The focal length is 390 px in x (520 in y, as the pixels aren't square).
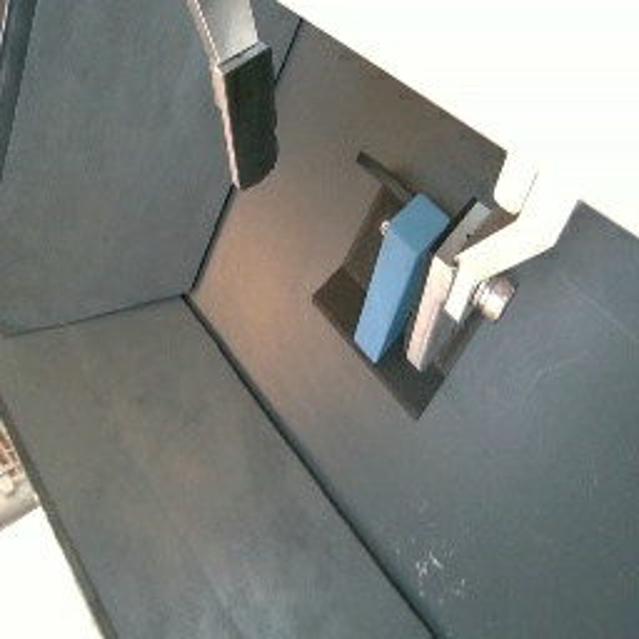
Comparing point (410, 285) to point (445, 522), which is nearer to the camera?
point (410, 285)

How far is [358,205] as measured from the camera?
0.361 metres

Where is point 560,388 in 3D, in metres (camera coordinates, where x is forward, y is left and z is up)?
(0.294, -0.189, -0.039)

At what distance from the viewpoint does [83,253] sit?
0.426 metres

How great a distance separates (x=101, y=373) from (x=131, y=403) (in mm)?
47

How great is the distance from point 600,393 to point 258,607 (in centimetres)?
31.0

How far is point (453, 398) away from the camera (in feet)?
1.090

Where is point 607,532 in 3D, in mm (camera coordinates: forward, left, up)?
(286, -219, -119)

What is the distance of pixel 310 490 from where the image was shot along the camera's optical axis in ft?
1.278

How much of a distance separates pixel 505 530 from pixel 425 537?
0.068 meters

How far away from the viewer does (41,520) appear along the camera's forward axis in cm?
38.6

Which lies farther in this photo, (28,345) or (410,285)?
(28,345)

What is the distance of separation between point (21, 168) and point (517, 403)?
488 mm

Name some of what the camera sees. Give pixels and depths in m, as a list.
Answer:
- fixture (348, 280): 0.359 m

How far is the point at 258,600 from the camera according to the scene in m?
0.352

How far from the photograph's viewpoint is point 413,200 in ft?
0.866

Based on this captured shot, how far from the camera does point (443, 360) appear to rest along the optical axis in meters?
0.326

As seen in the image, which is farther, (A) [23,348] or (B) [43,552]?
(A) [23,348]
